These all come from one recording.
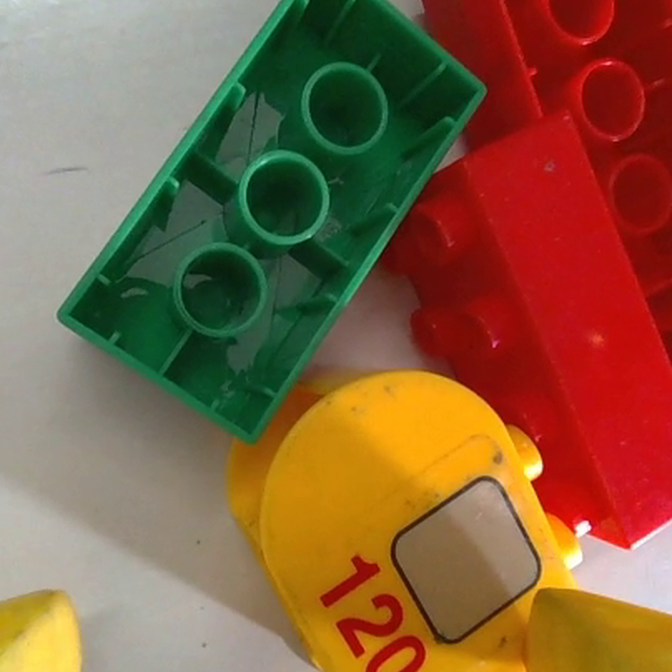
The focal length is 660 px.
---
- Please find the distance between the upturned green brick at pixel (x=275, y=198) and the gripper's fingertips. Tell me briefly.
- Looks like 65 mm.
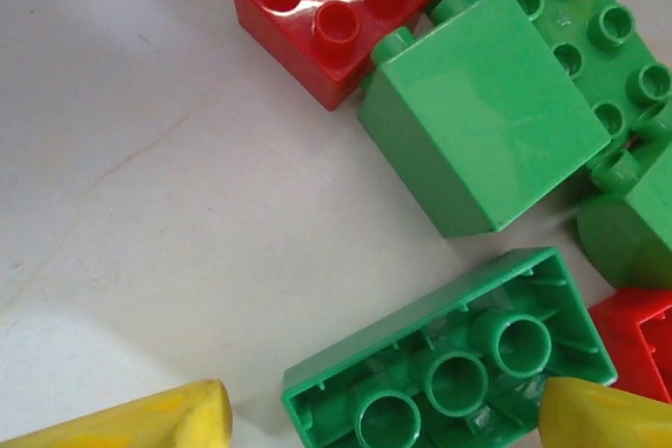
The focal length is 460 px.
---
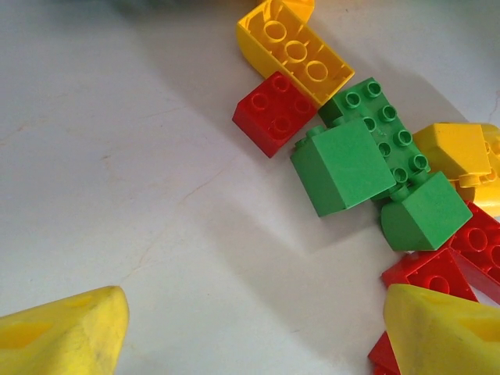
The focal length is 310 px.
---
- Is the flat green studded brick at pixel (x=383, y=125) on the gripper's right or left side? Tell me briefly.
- Going by the photo, right.
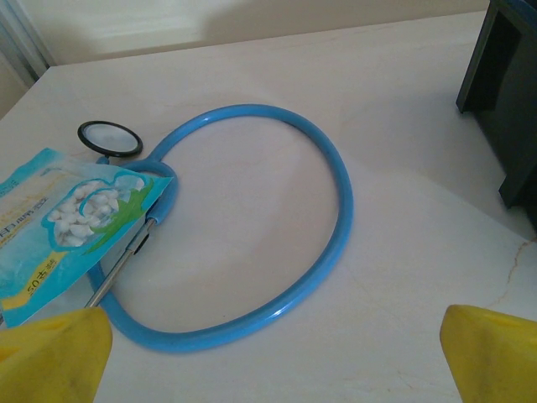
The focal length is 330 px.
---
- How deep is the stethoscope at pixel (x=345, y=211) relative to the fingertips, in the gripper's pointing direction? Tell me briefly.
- Roughly 99 mm.
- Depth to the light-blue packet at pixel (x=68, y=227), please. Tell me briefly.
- 168 mm or so.
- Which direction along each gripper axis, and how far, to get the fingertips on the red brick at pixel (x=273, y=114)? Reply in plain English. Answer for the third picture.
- 10 mm to the right, 37 mm up and 90 mm forward in the hand's frame.
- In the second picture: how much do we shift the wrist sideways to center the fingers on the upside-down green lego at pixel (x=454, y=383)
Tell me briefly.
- 15 mm to the right.
